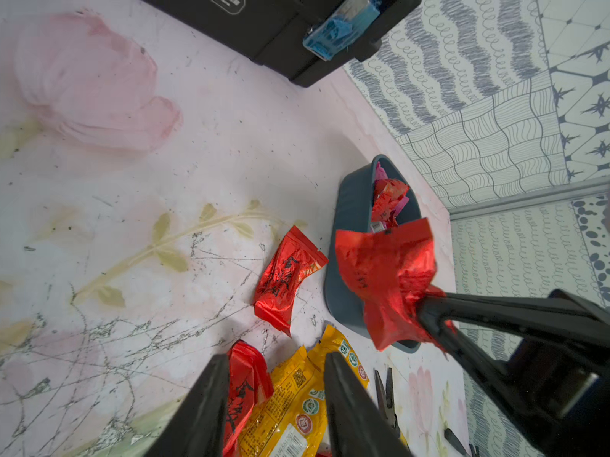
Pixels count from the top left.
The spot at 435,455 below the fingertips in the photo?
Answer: Yes
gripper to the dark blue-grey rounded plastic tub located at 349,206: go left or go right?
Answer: Right
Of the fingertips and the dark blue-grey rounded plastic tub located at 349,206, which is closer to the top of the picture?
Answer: The dark blue-grey rounded plastic tub located at 349,206
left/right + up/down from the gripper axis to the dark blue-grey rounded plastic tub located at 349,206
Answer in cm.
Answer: 10.2 cm right and 5.5 cm down
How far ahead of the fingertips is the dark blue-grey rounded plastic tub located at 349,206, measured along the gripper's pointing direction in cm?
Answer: 26.8 cm
